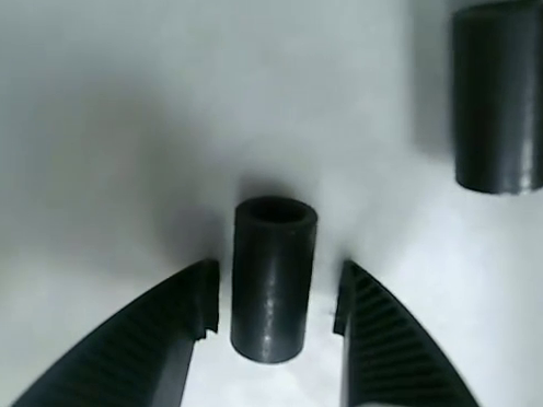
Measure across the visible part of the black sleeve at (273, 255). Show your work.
Actual span ≈ 4.6 cm
Edge pixels: (268, 364), (277, 196)
Span in pixels = sqrt((277 - 268)^2 + (364 - 196)^2) = 168 px
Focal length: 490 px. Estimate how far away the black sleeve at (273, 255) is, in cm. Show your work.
Distance = focal length * actual span / span in pixels = 490 * 4.6 / 168 = 13.4 cm
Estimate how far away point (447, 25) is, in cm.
12.0
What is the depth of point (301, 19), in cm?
12.1
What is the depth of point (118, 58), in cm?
12.8
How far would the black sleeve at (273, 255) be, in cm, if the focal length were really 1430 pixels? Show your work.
Distance = focal length * actual span / span in pixels = 1430 * 4.6 / 168 = 39.2 cm
